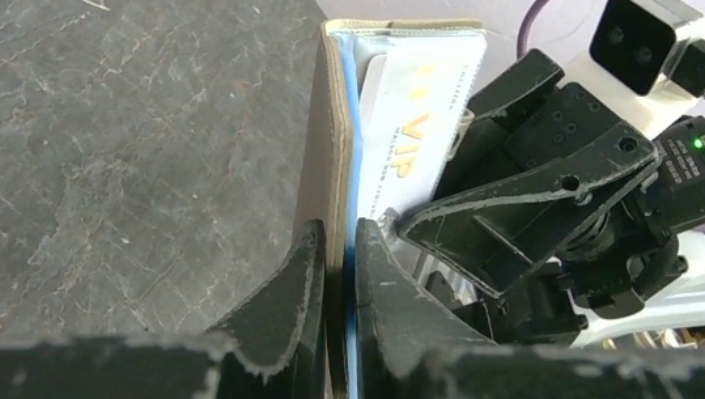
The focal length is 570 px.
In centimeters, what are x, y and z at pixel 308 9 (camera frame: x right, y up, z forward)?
(-5.6, 23.6, 68.9)

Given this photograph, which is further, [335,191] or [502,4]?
[502,4]

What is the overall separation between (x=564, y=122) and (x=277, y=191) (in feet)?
0.911

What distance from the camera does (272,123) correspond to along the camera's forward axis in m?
0.529

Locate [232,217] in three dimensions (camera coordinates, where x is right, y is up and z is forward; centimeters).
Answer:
(-9.3, -1.4, 43.6)

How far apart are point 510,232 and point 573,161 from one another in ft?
0.142

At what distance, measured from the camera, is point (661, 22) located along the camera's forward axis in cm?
25.6

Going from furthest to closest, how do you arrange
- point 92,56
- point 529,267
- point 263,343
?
point 92,56, point 529,267, point 263,343

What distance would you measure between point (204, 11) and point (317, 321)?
0.491 m

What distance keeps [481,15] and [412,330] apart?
0.690 metres

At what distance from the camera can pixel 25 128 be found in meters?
0.327

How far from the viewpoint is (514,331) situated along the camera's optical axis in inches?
18.93

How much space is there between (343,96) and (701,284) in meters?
0.410

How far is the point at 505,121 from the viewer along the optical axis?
0.908 feet

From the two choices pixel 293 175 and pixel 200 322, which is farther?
pixel 293 175

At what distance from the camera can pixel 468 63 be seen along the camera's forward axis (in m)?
0.198

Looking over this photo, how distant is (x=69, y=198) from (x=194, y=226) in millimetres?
90

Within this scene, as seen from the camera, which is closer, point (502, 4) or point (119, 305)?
point (119, 305)

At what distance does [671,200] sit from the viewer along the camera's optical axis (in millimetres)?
318

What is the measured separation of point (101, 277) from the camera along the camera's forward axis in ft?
1.082

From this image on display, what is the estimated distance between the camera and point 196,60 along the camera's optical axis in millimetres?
476

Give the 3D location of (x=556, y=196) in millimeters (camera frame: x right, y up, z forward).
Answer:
(87, 1, 243)

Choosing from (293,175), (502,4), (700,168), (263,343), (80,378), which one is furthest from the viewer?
(502,4)
